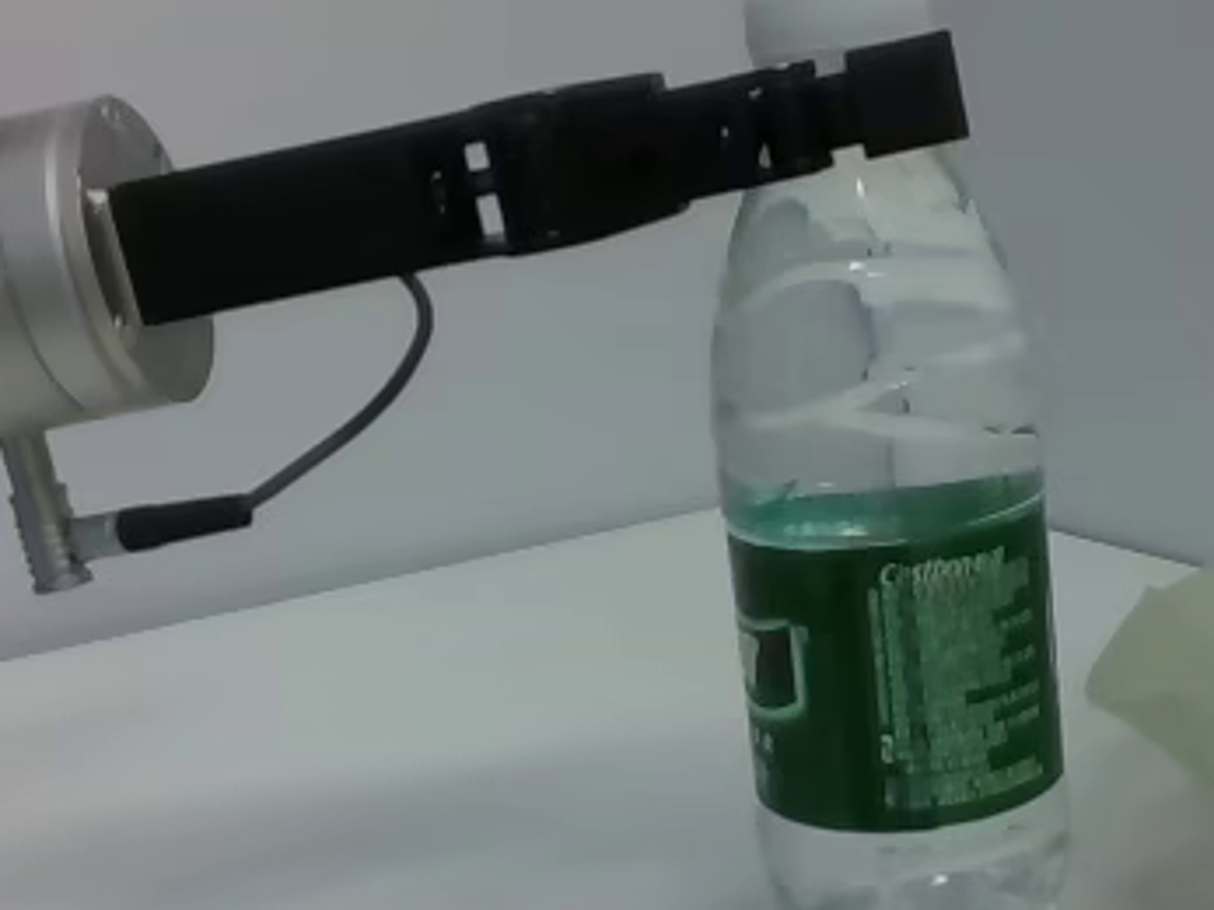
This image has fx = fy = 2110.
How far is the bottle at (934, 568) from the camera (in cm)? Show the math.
Actual span ≈ 6.0 cm
Edges: (734, 585), (1045, 559)
Span in pixels = √((1045 − 734)² + (585 − 559)²) = 312 px
Distance = focal length × actual span ÷ span in pixels = 2110 × 6.0 ÷ 312 = 40.6 cm
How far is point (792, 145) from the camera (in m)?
0.38
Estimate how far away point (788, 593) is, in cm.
40.3
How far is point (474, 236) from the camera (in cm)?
38.3
